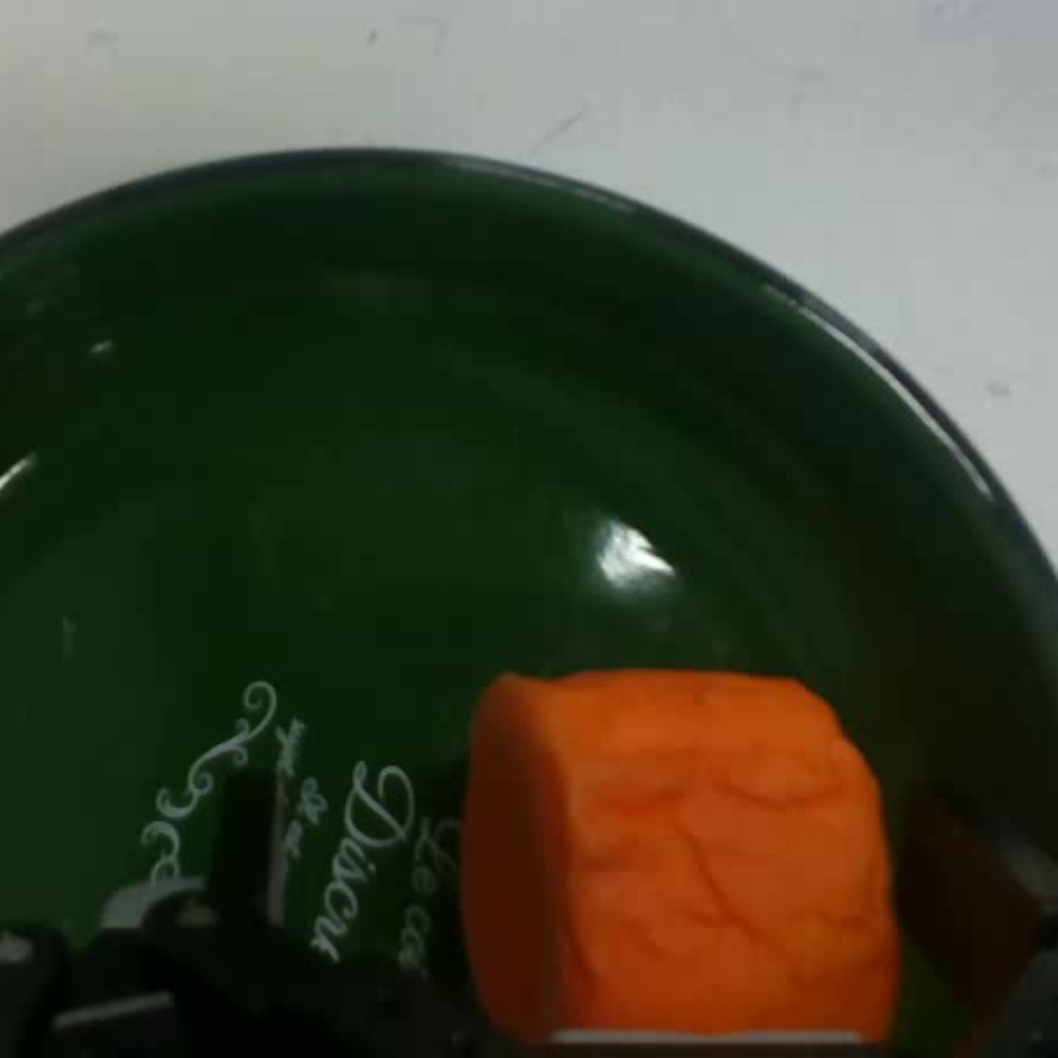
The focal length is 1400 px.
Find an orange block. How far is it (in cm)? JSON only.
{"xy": [683, 845], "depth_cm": 17.6}
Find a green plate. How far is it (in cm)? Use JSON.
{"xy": [80, 511], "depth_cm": 24.2}
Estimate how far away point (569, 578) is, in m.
0.24
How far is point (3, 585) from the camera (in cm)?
23.8
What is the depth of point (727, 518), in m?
0.24
